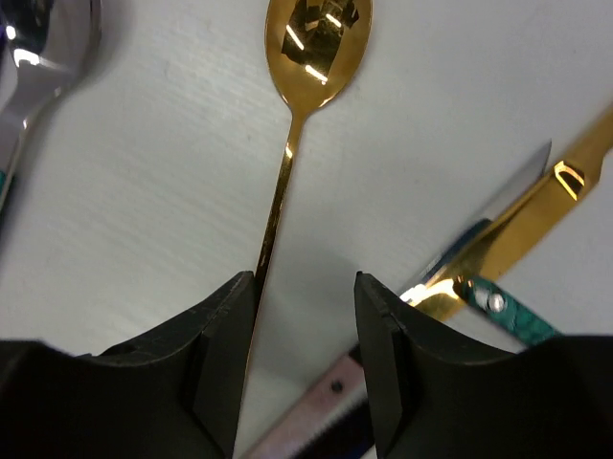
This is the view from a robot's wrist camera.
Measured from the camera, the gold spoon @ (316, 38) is 0.148 metres away.
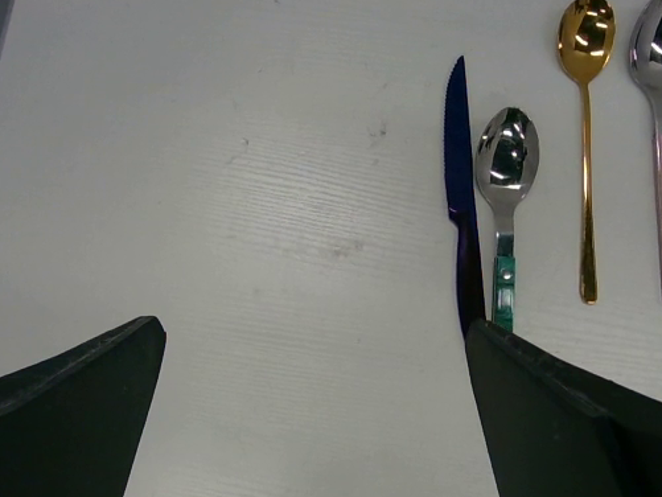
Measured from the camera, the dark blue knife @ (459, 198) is 0.349 metres away.
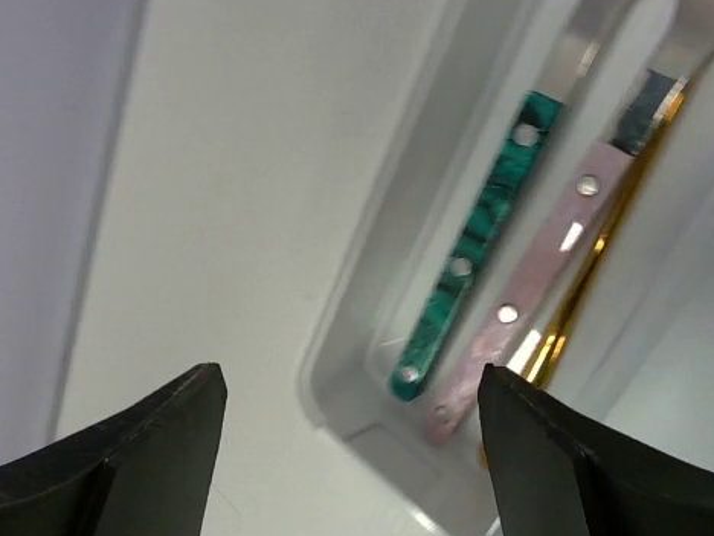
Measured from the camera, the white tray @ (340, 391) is 0.219 metres away.
